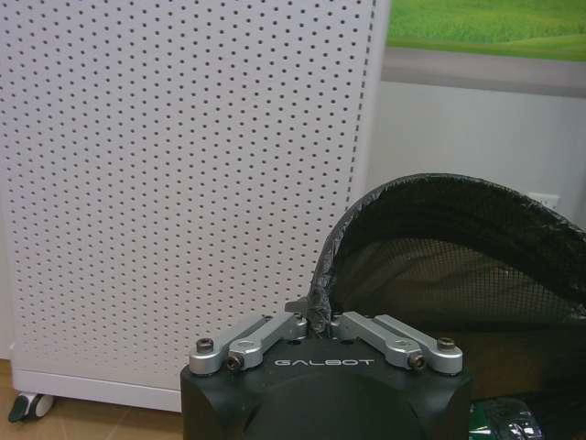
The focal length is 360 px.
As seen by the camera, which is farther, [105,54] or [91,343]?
[91,343]

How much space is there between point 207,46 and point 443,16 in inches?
28.71

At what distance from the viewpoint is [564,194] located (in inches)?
39.15

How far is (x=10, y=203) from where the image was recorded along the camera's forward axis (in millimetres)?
541

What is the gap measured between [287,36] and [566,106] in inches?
34.34

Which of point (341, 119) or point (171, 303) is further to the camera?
point (171, 303)

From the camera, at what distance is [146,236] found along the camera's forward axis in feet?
1.76

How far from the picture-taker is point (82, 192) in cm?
52.8

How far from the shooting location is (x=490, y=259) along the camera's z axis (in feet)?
0.88

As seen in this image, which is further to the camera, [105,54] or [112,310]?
[112,310]

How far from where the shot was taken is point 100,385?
2.012ft

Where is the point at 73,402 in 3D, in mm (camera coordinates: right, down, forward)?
(-420, 333, 673)

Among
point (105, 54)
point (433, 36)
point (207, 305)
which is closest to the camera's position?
point (105, 54)

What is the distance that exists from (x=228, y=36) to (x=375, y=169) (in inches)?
24.80

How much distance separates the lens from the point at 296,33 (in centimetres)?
45.4

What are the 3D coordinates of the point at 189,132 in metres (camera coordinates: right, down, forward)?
(-0.147, -0.129, 0.494)

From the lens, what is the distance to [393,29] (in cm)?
91.0

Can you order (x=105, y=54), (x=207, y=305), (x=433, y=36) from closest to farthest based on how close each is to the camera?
(x=105, y=54) < (x=207, y=305) < (x=433, y=36)

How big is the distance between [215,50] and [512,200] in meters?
0.40

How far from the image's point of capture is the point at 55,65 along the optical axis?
48.5 cm

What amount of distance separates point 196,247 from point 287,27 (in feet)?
1.07

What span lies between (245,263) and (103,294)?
0.786 feet

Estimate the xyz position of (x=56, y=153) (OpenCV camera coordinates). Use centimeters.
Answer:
(-34.7, -10.6, 51.6)
